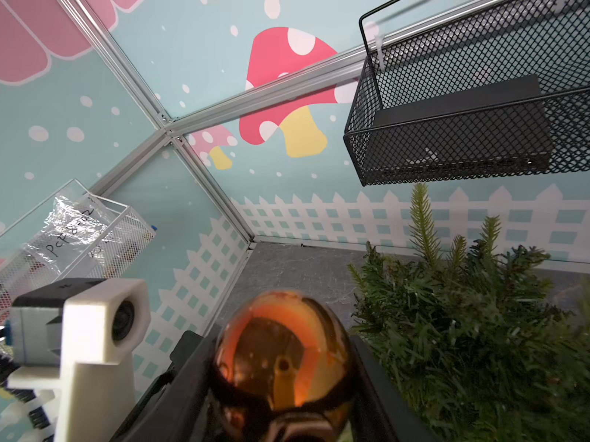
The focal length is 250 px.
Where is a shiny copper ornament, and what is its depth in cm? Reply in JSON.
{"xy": [281, 385], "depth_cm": 6.7}
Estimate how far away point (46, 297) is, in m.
0.11
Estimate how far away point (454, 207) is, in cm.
48.8
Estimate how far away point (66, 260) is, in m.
0.43
